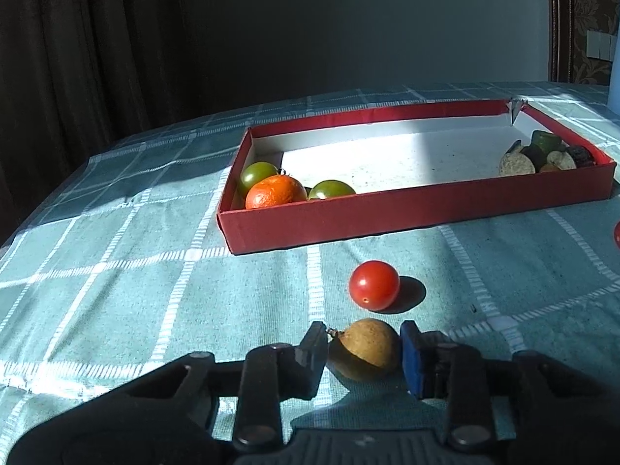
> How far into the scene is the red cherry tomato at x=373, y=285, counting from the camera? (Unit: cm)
That's 18.1 centimeters.
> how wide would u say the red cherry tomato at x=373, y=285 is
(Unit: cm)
2.5 centimeters or so.
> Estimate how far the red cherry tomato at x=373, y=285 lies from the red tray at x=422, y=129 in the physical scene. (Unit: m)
0.270 meters
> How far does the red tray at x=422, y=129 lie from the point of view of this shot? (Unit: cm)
Its depth is about 39.8 centimeters.
